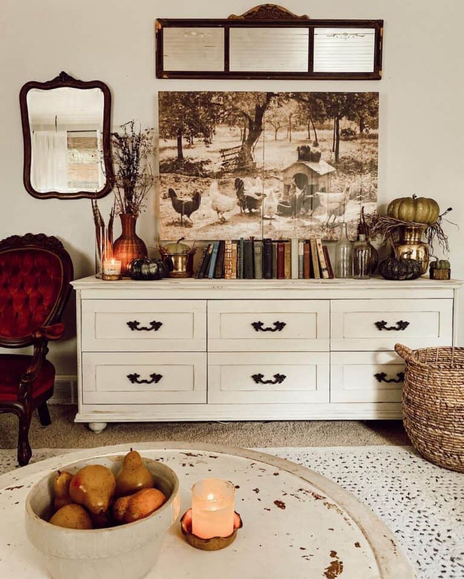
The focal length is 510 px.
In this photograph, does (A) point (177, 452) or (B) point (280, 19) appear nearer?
(A) point (177, 452)

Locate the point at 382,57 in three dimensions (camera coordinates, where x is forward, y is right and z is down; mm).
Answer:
(3166, 933, -1445)

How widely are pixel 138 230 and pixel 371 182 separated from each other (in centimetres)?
150

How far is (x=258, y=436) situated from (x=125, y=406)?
29.1 inches

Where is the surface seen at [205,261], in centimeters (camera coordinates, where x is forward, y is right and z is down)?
(305, -16, -17)

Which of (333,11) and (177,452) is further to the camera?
(333,11)

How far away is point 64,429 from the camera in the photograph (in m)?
2.84

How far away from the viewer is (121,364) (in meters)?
2.76

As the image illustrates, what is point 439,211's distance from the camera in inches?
123

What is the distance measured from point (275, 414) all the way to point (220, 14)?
7.93 ft

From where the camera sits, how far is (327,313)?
9.02 ft

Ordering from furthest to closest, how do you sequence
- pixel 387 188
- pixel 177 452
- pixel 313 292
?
pixel 387 188 → pixel 313 292 → pixel 177 452

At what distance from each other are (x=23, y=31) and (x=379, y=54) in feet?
7.19

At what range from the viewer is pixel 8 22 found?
3.12m

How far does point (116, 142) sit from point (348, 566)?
2.85m

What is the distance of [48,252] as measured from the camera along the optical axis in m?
2.99

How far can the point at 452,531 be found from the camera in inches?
72.1

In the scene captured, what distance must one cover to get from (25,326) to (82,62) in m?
1.67

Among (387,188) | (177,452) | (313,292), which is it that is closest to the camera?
(177,452)

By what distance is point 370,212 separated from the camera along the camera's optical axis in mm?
3199

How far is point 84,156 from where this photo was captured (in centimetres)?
319

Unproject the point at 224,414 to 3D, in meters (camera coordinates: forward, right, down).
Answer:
(2.77, -0.04, 0.68)
